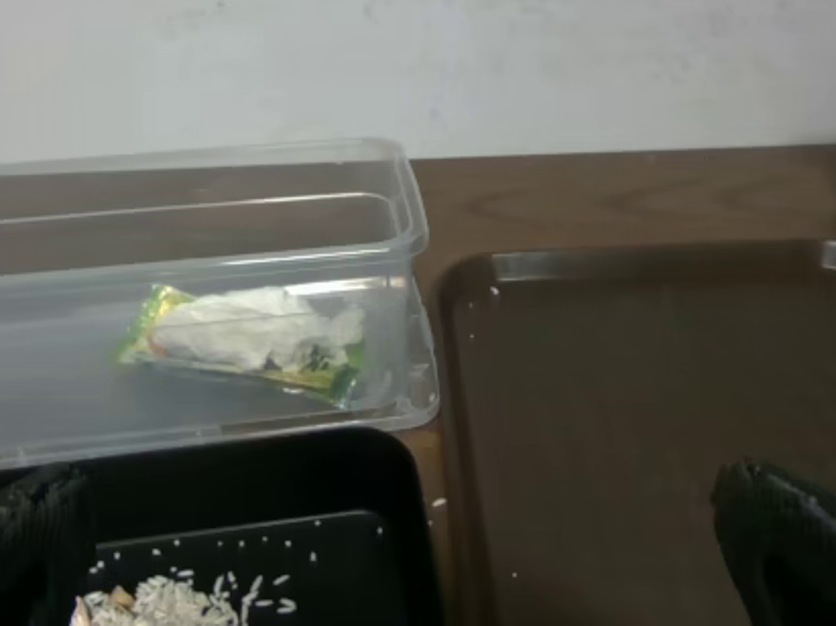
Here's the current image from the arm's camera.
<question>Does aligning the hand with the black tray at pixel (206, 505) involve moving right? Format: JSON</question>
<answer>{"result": false}</answer>
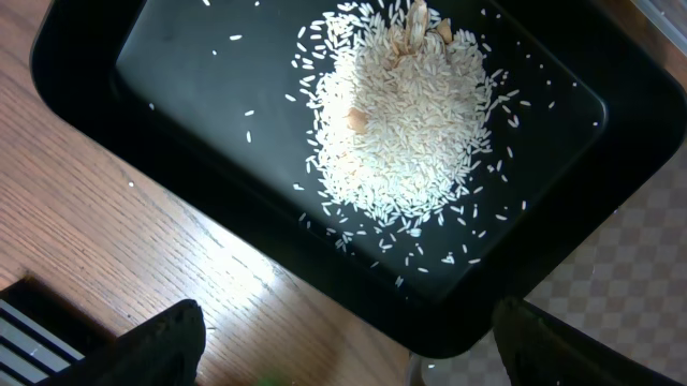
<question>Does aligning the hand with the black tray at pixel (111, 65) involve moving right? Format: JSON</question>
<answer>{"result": false}</answer>
